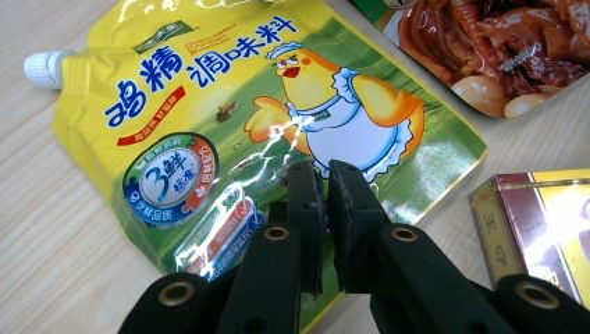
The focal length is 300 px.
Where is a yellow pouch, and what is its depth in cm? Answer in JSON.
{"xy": [230, 131], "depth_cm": 12.4}
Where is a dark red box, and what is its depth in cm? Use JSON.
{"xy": [540, 230], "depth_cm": 9.6}
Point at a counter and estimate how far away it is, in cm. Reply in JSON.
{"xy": [48, 230], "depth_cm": 14.3}
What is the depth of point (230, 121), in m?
0.13
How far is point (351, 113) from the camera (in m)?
0.12
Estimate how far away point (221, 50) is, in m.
0.15
